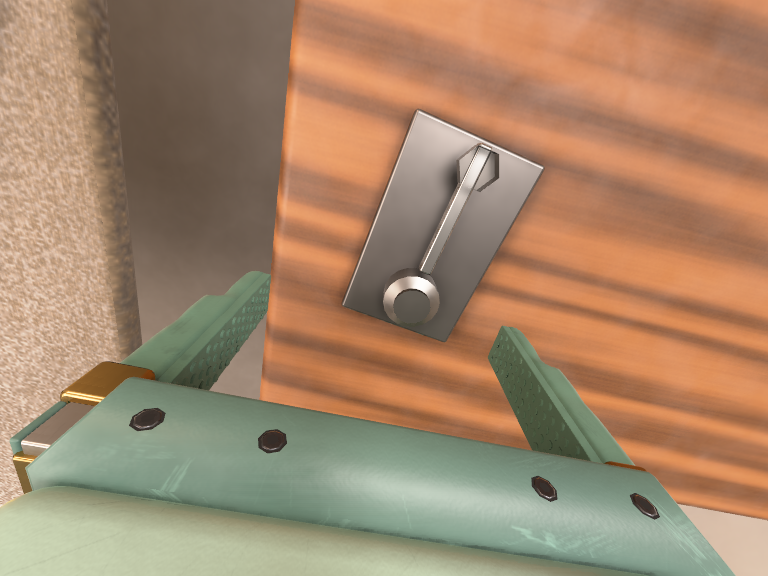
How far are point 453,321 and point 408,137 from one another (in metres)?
0.15

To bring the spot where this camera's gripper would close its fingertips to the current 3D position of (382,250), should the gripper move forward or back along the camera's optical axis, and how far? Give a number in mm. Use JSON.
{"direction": "forward", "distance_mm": 94}

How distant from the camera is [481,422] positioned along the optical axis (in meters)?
0.33

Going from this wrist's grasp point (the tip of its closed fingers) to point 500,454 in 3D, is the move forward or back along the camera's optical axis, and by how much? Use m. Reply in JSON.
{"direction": "back", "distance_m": 0.089}

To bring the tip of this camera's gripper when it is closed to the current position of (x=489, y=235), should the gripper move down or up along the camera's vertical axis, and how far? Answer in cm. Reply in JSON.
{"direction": "up", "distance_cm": 5.5}

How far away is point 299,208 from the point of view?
0.25m

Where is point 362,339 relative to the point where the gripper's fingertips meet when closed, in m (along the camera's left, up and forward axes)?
(0.021, -0.034, 0.143)

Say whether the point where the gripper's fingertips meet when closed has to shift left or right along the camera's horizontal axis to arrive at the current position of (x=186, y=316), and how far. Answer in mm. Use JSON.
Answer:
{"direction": "left", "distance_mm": 64}

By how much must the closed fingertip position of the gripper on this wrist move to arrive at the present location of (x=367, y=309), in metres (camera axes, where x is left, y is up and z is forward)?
(0.015, -0.004, 0.116)

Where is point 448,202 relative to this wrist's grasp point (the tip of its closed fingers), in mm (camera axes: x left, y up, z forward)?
(-47, 77, 78)

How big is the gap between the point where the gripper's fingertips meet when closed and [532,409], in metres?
0.07

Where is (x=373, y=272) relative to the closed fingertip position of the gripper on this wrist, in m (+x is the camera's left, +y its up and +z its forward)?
(0.009, 0.027, 0.102)

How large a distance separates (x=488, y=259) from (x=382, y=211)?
91mm

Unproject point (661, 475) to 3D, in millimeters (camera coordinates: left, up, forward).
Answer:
(-319, -215, 361)

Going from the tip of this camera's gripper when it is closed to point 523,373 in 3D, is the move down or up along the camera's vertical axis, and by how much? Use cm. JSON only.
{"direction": "down", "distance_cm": 2.0}

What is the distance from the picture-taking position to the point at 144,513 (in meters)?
0.04

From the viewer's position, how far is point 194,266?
1.07 meters

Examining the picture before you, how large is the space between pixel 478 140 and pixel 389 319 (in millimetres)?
152

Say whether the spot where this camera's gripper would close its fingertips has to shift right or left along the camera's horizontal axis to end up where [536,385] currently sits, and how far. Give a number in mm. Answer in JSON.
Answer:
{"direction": "right", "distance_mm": 56}

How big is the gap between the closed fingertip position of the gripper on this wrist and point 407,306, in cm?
8.7
